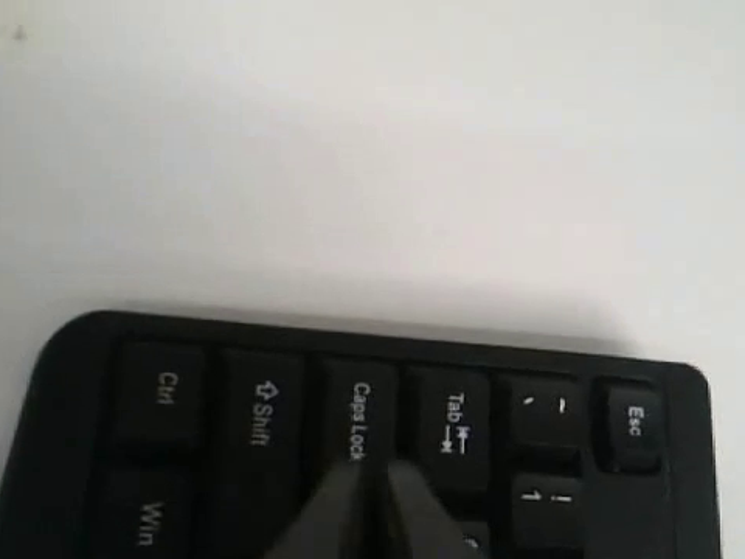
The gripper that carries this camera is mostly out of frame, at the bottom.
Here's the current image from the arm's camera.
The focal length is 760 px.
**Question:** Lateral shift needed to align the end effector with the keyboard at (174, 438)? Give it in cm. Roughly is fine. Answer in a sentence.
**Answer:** Compared with the fingertips, the keyboard at (174, 438) sits off to the side by 4 centimeters to the left.

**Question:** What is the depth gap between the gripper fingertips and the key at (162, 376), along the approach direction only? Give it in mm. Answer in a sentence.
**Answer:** The axial distance from the jaws to the key at (162, 376) is 34 millimeters.

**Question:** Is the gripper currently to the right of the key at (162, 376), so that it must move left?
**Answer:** Yep

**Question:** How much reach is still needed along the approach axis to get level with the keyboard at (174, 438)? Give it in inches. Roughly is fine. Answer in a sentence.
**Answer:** In the gripper's forward direction, the gap from the tips to the keyboard at (174, 438) measures 1 inch.

